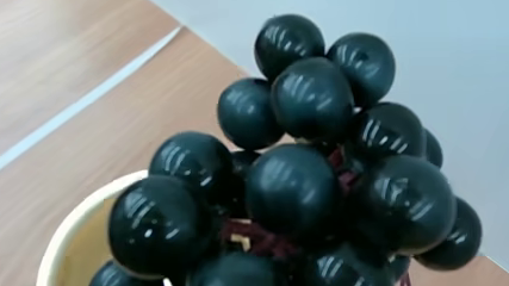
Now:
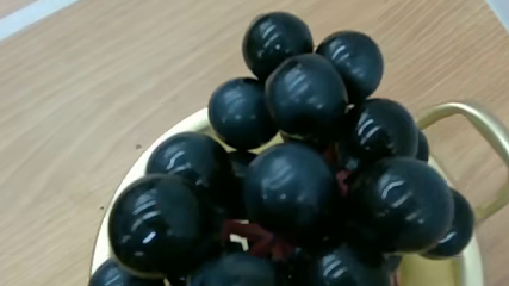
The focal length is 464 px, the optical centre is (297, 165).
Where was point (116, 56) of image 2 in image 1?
[41, 189]
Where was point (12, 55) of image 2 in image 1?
out of view
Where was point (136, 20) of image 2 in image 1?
[52, 164]
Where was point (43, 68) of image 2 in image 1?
out of view
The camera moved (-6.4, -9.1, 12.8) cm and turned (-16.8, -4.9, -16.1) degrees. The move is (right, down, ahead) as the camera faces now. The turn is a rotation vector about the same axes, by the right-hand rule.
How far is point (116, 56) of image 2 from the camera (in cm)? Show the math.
Match in image 1: (41, 189)
Lens distortion: small
Without the rotation = (41, 189) rotated by (16.8, 4.9, 16.1) degrees = (102, -14)
Shift in y = -14 - 56 = -70 px
Pixels from centre = -14 - 165 = -179 px
Depth = (focal length · move down - pixels from centre · move ahead) / shift = (464 · (-9.1) - (-179) · 12.8) / (-70) = (-4222.4 - (-2291.2)) / (-70) = -1931.2 / (-70) = 27.6 cm
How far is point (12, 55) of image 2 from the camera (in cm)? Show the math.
Match in image 1: out of view, so can't triangulate
Depth ≈ 27.4 cm
